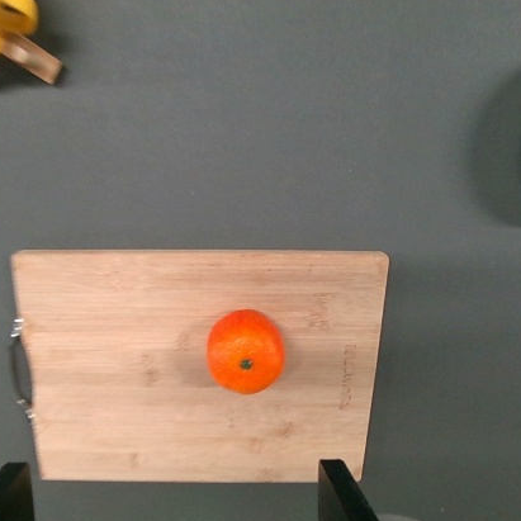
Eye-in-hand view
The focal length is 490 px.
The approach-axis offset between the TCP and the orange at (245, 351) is 0.234 meters.
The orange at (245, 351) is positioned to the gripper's right.
